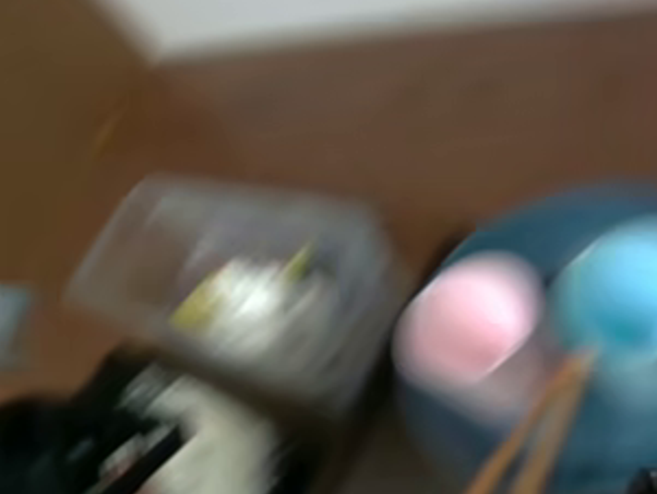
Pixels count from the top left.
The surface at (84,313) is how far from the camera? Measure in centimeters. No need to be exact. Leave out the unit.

82

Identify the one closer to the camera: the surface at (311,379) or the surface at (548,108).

surface at (311,379)

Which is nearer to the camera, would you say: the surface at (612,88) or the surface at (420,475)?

surface at (420,475)

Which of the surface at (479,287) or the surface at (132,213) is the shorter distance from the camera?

surface at (479,287)

